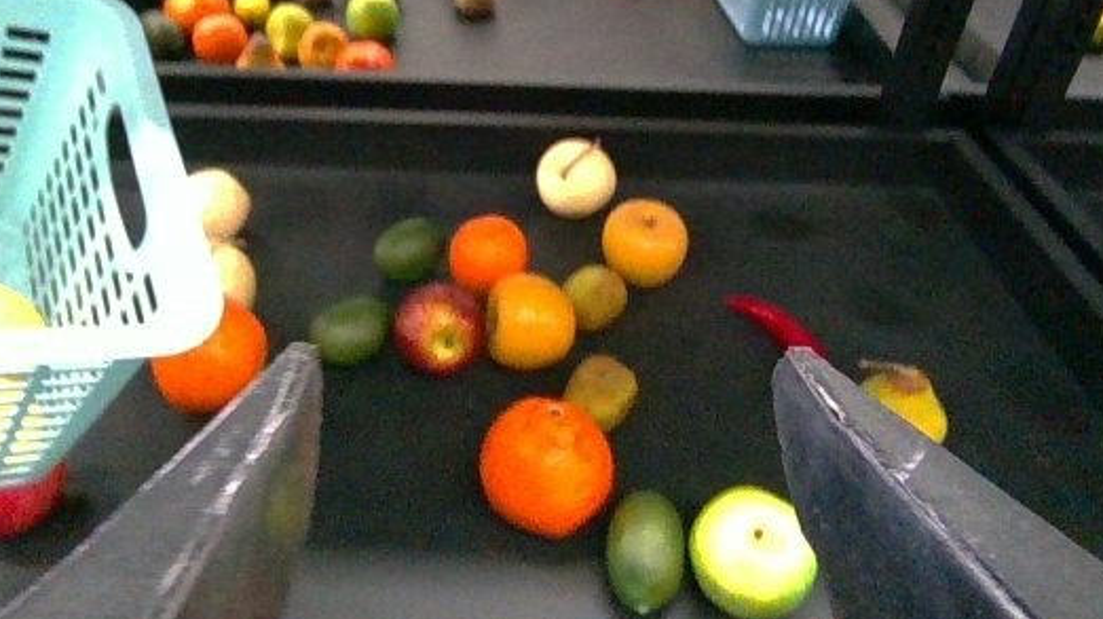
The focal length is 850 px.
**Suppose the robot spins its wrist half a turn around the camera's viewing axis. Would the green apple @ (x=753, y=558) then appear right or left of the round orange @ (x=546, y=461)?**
Left

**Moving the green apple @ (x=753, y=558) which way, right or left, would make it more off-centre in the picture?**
Right

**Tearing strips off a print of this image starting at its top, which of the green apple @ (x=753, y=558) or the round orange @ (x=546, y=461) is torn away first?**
The round orange

